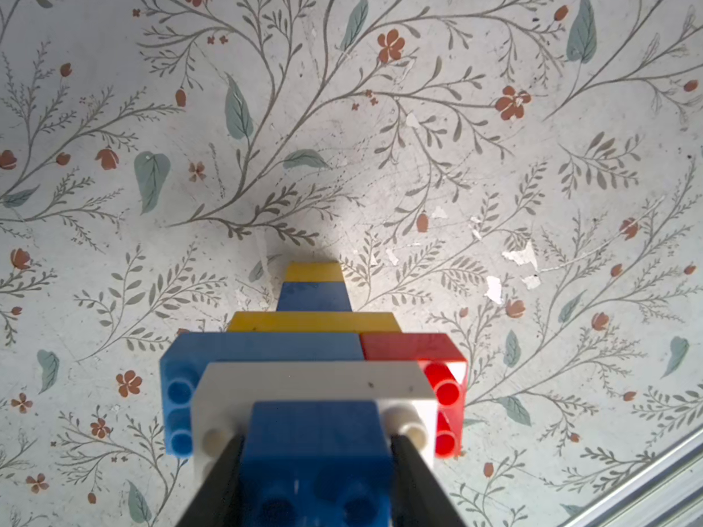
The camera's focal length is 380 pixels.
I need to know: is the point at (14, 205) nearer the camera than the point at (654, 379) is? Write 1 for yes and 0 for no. 1
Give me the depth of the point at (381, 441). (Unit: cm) Roughly 8.2 centimeters
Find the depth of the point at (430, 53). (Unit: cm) Roughly 21.0 centimeters
